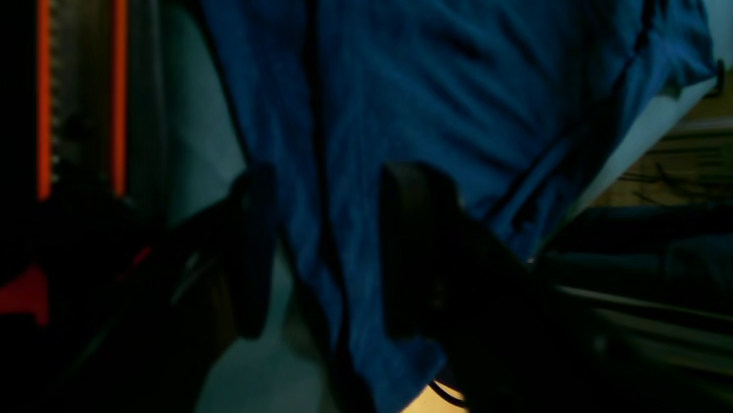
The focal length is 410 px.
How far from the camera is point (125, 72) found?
94mm

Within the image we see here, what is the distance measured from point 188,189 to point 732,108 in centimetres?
103.2

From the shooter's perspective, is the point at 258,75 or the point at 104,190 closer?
the point at 104,190

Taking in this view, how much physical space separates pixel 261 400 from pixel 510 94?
211 mm

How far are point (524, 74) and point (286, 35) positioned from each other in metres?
0.166

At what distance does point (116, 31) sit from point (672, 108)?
1.838 ft

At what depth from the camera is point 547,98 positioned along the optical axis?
10.98 inches

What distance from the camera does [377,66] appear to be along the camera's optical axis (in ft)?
0.592

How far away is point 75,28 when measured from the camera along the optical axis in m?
0.087

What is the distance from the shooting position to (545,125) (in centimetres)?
27.9

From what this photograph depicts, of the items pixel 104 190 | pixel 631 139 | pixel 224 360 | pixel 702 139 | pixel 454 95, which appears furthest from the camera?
pixel 702 139

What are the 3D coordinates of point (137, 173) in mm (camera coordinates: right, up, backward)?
(-56, 8, -97)

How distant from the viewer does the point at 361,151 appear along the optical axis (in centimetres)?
17.8

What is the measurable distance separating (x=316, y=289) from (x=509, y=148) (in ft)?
0.506

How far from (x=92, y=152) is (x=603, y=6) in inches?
14.29

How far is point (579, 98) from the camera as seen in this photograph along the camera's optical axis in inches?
12.22

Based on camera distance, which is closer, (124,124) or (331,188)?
(124,124)

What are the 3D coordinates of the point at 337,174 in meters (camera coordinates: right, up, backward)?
(-0.012, 0.013, -0.169)

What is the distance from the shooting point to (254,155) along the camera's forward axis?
0.144 m

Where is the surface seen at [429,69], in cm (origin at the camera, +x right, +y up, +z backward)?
(3.0, 6.6, -20.4)

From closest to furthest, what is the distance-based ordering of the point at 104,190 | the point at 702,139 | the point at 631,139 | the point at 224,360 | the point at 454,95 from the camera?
the point at 104,190
the point at 224,360
the point at 454,95
the point at 631,139
the point at 702,139

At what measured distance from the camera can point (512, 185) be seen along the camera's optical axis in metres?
0.256

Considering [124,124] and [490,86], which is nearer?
[124,124]
